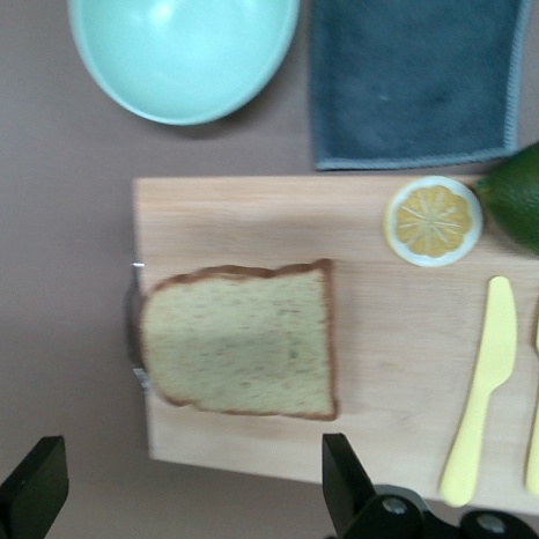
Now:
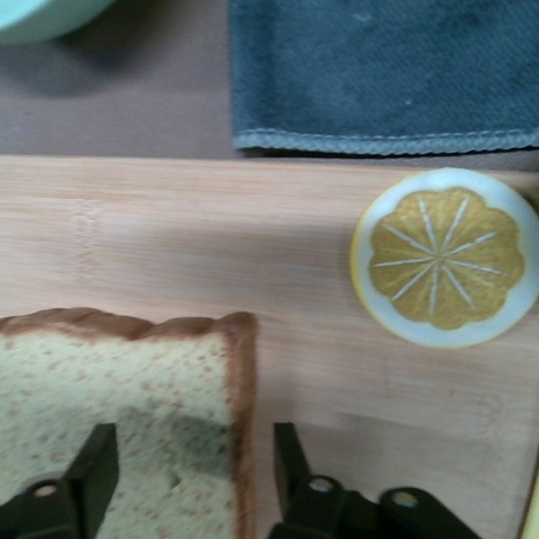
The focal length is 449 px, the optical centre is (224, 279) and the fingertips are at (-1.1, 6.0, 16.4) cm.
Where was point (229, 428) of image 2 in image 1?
[325, 320]
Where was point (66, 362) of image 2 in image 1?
[225, 295]
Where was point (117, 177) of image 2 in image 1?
[246, 188]
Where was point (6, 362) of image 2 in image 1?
[185, 300]
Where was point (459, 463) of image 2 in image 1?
[444, 327]
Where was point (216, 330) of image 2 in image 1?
[317, 267]
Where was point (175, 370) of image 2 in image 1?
[292, 292]
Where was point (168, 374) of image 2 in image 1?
[288, 294]
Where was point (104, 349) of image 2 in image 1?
[250, 285]
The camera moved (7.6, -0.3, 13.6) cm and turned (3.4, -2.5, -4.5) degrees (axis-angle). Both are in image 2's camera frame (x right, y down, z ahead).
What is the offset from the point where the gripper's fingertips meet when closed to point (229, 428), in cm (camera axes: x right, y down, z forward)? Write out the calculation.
Same point in image 1: (325, 320)
Lens distortion: small
Corrected for the turn = (325, 320) rotated by (-3.4, 2.5, 4.5) degrees = (342, 356)
Disparity in x = 342 - 229 = 113 px
Pixels from centre = 342 - 224 = 118 px
Depth = (focal length * move right - pixels from centre * move ahead) / disparity = (449 * 7.6 - 118 * 13.6) / 113 = (3412.4 - 1604.8) / 113 = 1807.6 / 113 = 16.0 cm
Right of the camera = (x - centre x) * depth / focal length = (229 - 224) * 16.0 / 449 = 0.2 cm
Down from the camera = (y - centre y) * depth / focal length = (428 - 279) * 16.0 / 449 = 5.3 cm
From the fingertips = (right, down, depth) - fingertips = (0.2, 5.3, 16.0) - (-1.1, 6.0, 16.4) = (1.3, -0.7, -0.4) cm
If I closed now, would that point be between the fingertips? yes
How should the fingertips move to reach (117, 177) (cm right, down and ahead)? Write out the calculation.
Same point in image 1: (246, 188)
Lens distortion: small
Corrected for the turn = (246, 188) rotated by (-3.4, 2.5, 4.5) degrees = (271, 218)
Disparity in x = 271 - 117 = 154 px
Pixels from centre = 271 - 224 = 47 px
Depth = (focal length * move right - pixels from centre * move ahead) / disparity = (449 * 7.6 - 47 * 13.6) / 154 = (3412.4 - 639.2) / 154 = 2773.2 / 154 = 18.0 cm
Right of the camera = (x - centre x) * depth / focal length = (117 - 224) * 18.0 / 449 = -4.3 cm
Down from the camera = (y - centre y) * depth / focal length = (177 - 279) * 18.0 / 449 = -4.1 cm
From the fingertips = (right, down, depth) - fingertips = (-4.3, -4.1, 18.0) - (-1.1, 6.0, 16.4) = (-3.2, -10.1, 1.6) cm
If I closed now, would that point be between the fingertips? no
